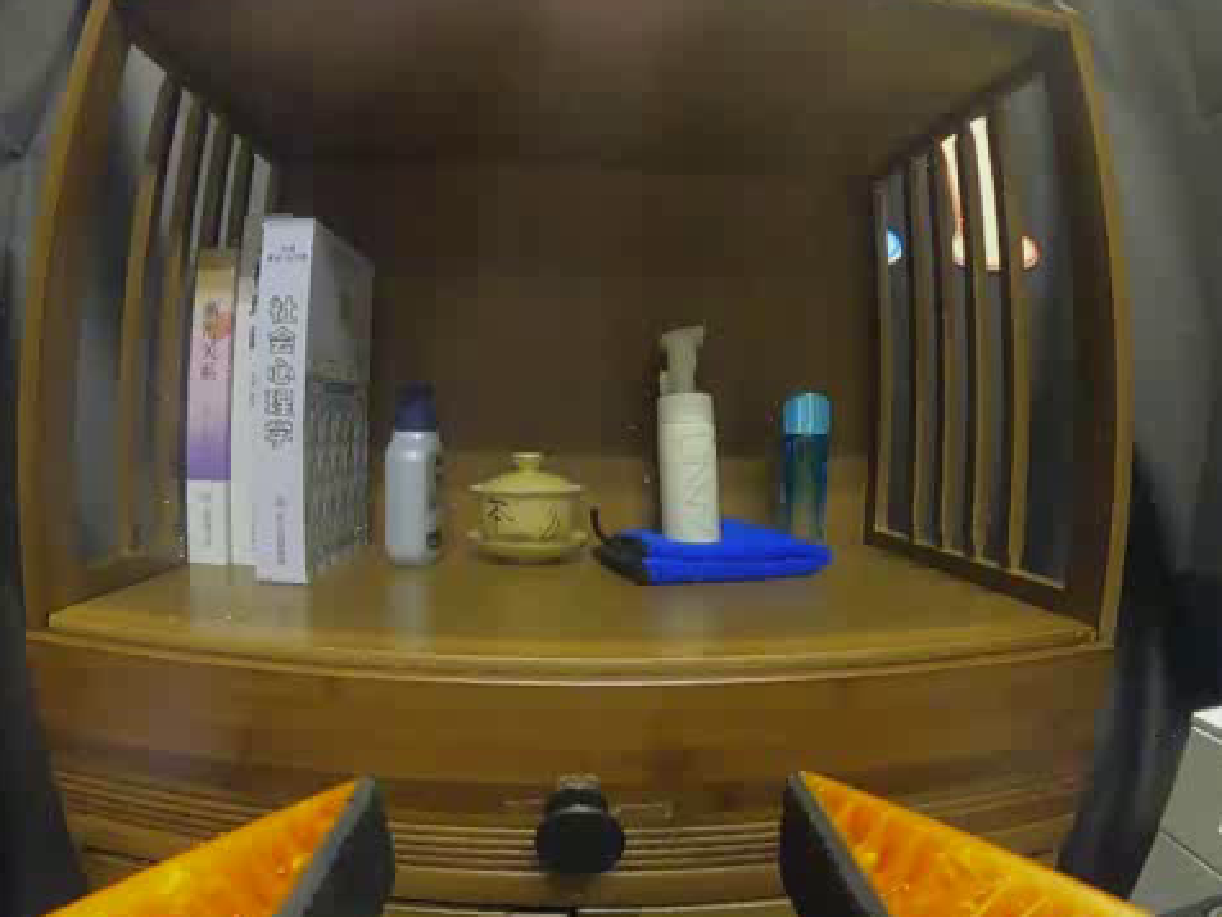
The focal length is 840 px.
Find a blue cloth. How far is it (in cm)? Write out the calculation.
Location: (758, 550)
Opposite edges: (602, 558), (822, 544)
Size in the image = √((822 − 602)² + (558 − 544)²) = 220 px
Physical size ≈ 14.8 cm
Distance = focal length × physical size ÷ size in the image = 840 × 14.8 ÷ 220 = 56.5 cm
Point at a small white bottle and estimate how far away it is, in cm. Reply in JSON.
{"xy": [417, 448], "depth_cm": 55.3}
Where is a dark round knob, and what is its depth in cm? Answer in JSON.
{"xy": [576, 820], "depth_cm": 29.5}
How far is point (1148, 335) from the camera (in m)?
1.06
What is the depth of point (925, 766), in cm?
34.9
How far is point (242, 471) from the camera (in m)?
0.52
